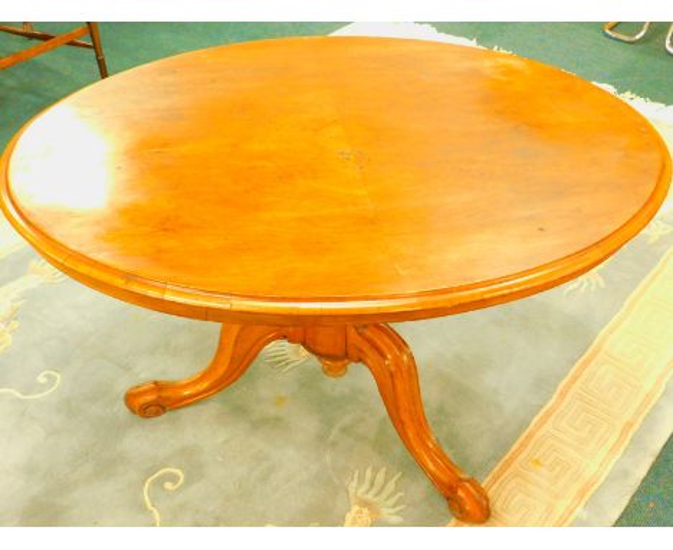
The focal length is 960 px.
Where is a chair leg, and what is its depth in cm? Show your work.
Location: (98, 49)
Opposite edges: (91, 23), (105, 77)
Size in the image = sqrt((105 - 91)^2 + (77 - 23)^2) = 56 px
Real size ≈ 17.1 cm
Depth = focal length * real size / size in the image = 960 * 17.1 / 56 = 293.1 cm
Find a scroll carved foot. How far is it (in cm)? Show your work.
Location: (413, 416)
Opposite edges: (363, 327), (475, 521)
Size in the image = sqrt((475 - 363)^2 + (521 - 327)^2) = 224 px
Real size ≈ 41.8 cm
Depth = focal length * real size / size in the image = 960 * 41.8 / 224 = 179.1 cm
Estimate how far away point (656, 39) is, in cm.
371.3
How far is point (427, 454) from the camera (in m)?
1.817
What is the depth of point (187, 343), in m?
2.151
